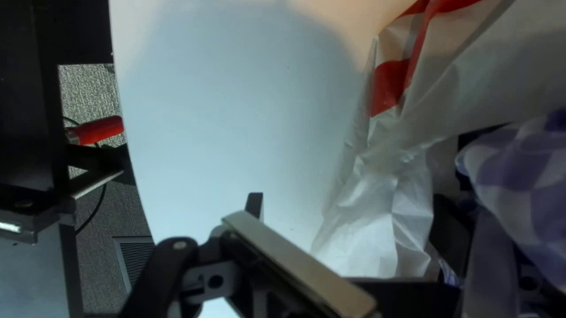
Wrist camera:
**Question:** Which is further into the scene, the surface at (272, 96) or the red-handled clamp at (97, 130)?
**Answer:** red-handled clamp at (97, 130)

